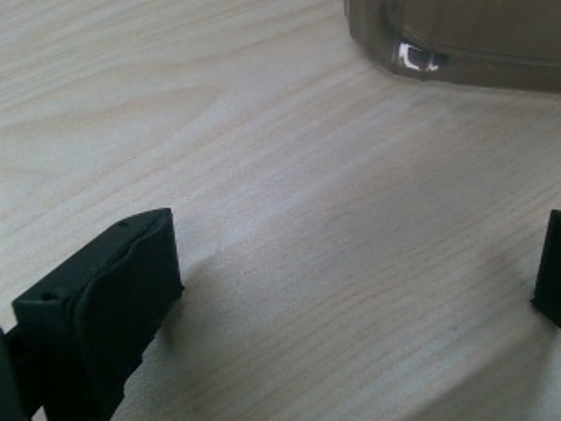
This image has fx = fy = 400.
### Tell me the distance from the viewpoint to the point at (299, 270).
10.6 centimeters

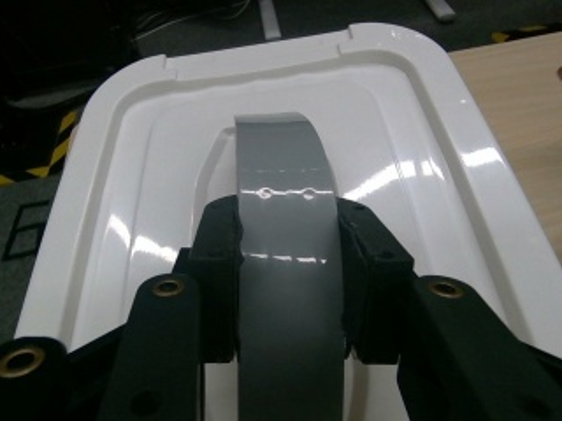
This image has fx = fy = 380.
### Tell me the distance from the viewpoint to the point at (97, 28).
144.6 centimeters

